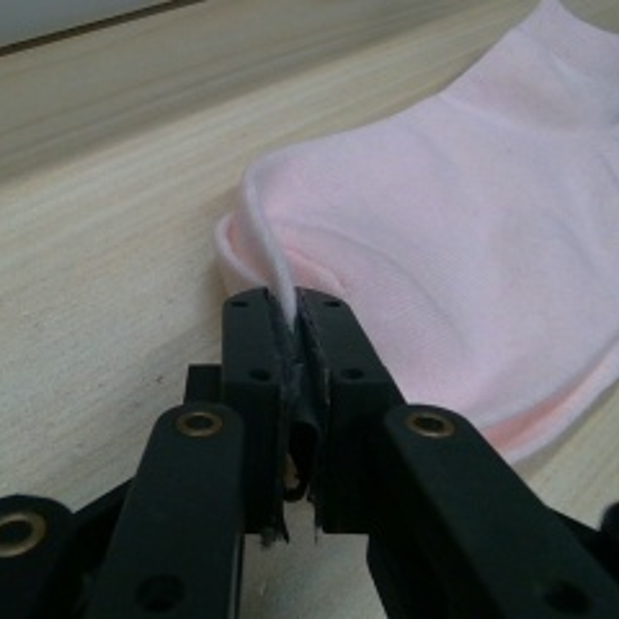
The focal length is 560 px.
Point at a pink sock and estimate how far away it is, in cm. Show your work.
Location: (511, 223)
Edges: (407, 109), (618, 373)
Apparent size = √((618 - 407)² + (373 - 109)²) = 338 px
Real size ≈ 8.7 cm
Distance = focal length × real size / apparent size = 560 × 8.7 / 338 = 14.4 cm
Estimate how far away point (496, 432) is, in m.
0.104
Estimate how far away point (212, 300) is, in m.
0.123
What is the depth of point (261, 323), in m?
0.082
